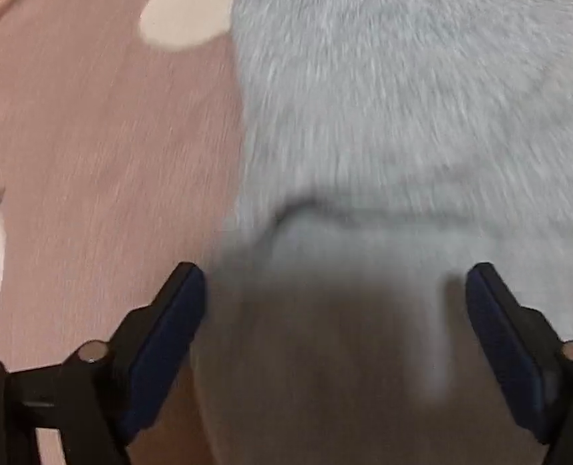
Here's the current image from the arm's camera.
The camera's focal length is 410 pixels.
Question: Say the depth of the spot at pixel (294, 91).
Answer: 16.0 centimetres.

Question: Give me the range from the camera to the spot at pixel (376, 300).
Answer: 12.6 centimetres.

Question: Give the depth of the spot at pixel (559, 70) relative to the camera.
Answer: 16.3 centimetres.

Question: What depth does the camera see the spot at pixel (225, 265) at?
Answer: 13.3 centimetres.

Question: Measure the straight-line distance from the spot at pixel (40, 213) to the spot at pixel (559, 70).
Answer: 25.8 centimetres.

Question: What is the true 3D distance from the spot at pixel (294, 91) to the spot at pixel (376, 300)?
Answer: 9.0 centimetres.

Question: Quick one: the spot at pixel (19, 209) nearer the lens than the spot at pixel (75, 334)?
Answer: No.

